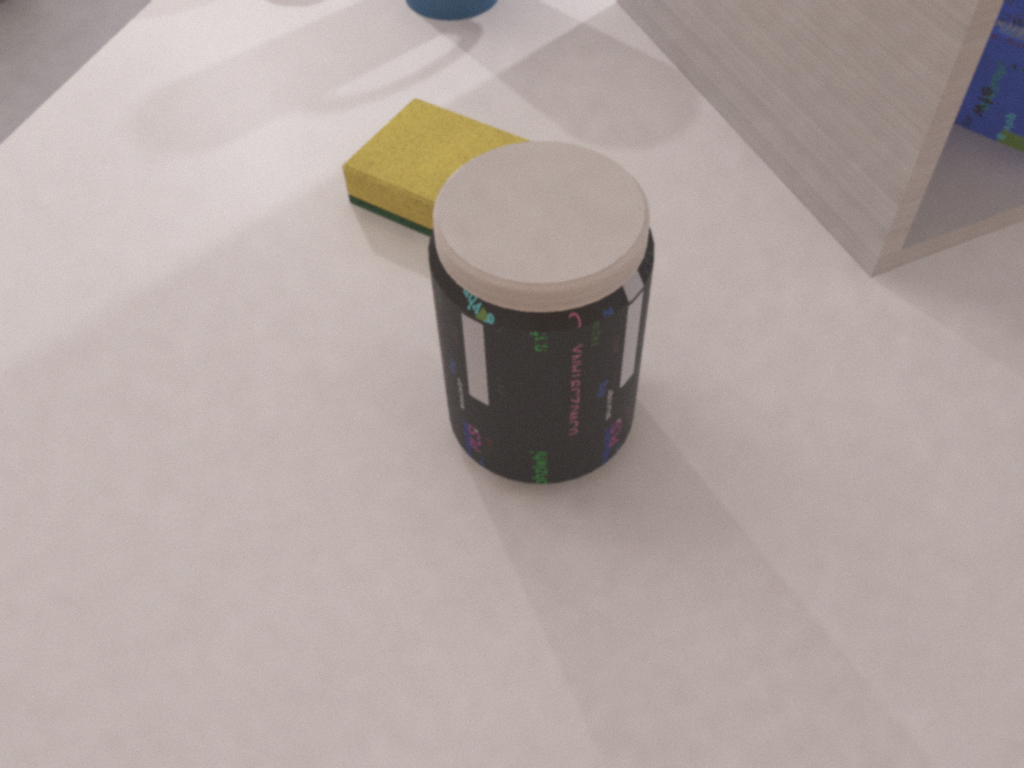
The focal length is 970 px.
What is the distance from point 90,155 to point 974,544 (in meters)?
0.54

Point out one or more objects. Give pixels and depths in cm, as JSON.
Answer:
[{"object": "jar", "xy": [541, 307], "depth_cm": 34.9}]

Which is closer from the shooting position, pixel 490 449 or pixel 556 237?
pixel 556 237

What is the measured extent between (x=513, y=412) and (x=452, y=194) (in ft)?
0.30

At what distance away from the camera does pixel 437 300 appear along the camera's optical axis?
38.2 cm

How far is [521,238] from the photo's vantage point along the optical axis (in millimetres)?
356

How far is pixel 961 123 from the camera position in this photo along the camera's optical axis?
1.864ft

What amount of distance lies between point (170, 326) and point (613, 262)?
271 mm

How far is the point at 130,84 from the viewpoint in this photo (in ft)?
2.10

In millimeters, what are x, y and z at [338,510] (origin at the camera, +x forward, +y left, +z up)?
(440, 79, -57)

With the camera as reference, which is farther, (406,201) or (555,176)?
(406,201)

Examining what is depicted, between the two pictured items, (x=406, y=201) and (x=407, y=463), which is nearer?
(x=407, y=463)

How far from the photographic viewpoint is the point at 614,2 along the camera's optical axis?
0.68 m

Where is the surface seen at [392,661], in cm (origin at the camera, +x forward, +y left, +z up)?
(39.7, 4.9, -11.3)

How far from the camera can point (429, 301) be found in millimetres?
516

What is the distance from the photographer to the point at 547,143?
1.273 ft

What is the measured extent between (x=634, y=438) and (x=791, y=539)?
8.5cm

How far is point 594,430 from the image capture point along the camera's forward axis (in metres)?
0.41
